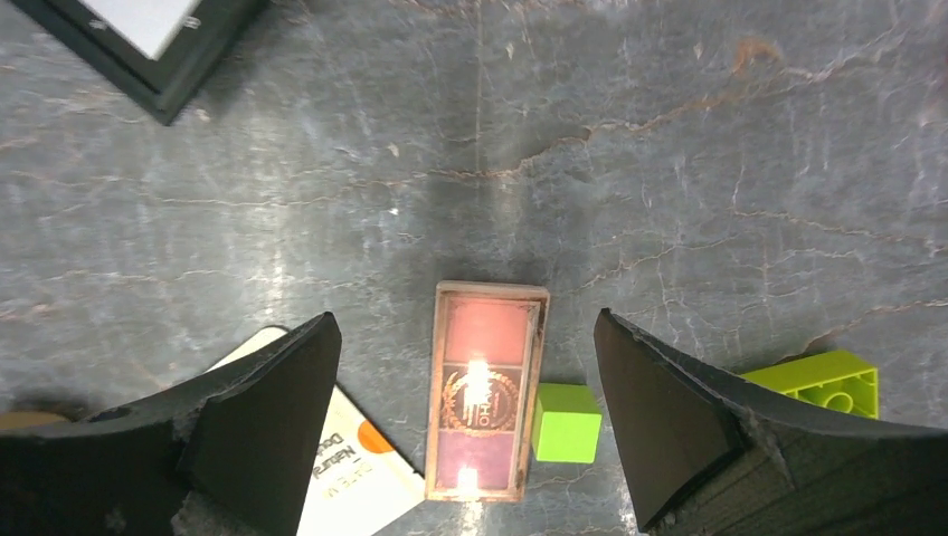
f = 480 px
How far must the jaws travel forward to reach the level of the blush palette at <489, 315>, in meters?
0.029 m.
